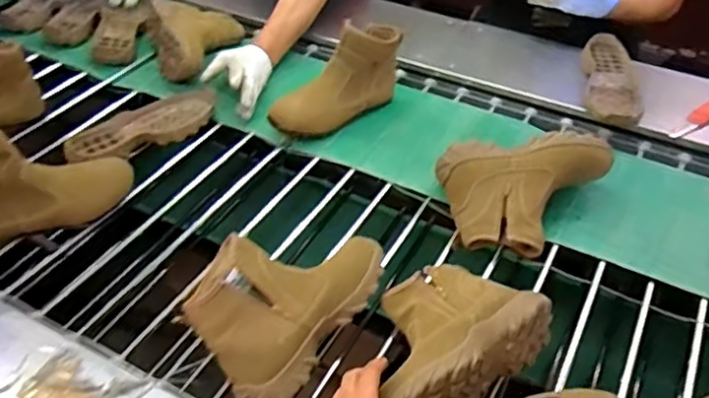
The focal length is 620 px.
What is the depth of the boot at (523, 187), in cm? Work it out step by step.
Edges: (435, 167), (611, 167)
True span: about 27.0 cm
Apparent span = 611 - 435 = 176 px
Depth = focal length * true span / apparent span = 620 * 27.0 / 176 = 95.1 cm
